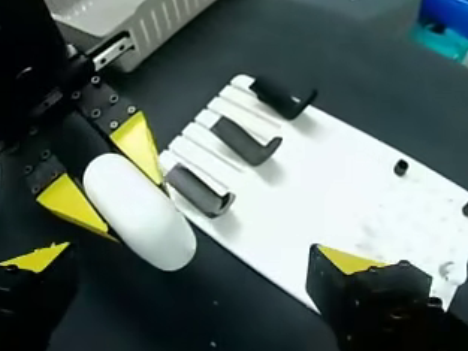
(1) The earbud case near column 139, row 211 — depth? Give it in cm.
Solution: 11
